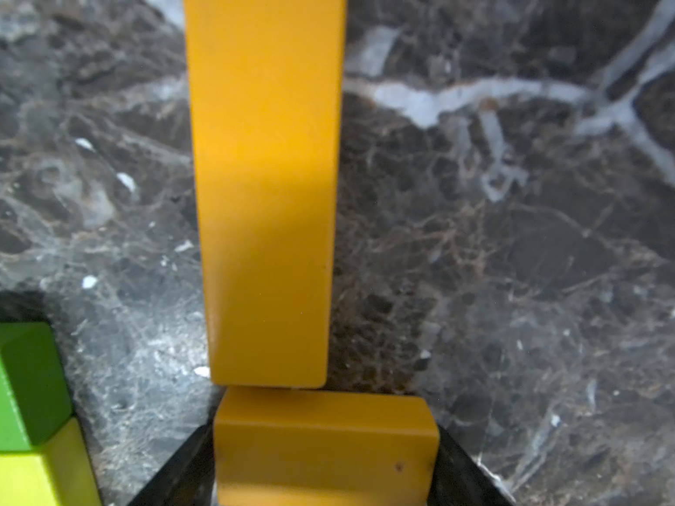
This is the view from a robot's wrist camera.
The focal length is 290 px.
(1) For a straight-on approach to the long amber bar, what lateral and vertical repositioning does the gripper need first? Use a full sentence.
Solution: To line the gripper up with the long amber bar, it should move 1.1 cm to the left and 7.1 cm up.
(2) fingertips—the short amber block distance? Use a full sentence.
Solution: The gap between the jaw tips and the short amber block is about 1.6 cm.
